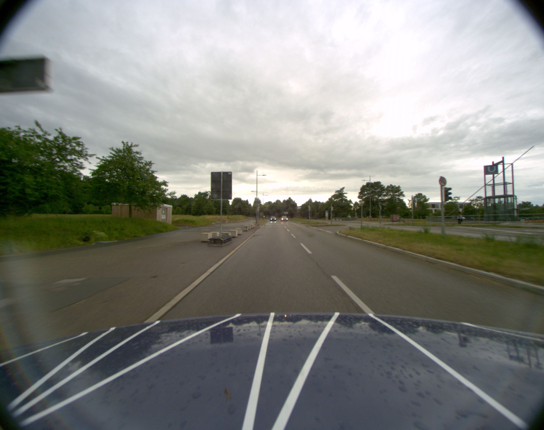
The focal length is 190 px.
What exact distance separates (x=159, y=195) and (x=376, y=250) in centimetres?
1656

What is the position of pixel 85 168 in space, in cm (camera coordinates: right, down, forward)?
(-1274, -329, 1299)

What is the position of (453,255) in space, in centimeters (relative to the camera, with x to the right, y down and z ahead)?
(631, 133, 669)

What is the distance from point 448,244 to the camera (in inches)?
367

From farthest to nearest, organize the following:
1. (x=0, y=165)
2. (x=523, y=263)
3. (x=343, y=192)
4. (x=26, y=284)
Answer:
(x=343, y=192) → (x=0, y=165) → (x=523, y=263) → (x=26, y=284)

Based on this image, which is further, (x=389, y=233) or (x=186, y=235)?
(x=186, y=235)

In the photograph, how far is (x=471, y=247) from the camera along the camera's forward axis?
28.4ft

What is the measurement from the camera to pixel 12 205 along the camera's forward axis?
10.6 metres

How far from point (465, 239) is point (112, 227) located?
76.9 feet

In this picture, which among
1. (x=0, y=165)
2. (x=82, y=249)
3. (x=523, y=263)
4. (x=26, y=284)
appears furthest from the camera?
(x=0, y=165)

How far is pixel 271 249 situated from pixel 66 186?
44.5 ft

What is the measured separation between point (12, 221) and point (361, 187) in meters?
79.3

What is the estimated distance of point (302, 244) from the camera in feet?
36.6

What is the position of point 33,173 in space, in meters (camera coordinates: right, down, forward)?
(-14.17, -2.59, 11.31)

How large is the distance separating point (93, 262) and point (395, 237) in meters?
14.9

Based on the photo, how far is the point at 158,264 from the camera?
6.66m

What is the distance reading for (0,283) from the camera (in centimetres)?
467

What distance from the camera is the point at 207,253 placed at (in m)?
8.59

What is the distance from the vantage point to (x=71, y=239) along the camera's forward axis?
1012 centimetres

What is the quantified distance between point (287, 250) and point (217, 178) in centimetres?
568

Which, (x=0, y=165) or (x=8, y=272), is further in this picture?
(x=0, y=165)

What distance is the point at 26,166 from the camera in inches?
380

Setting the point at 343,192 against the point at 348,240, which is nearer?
the point at 348,240
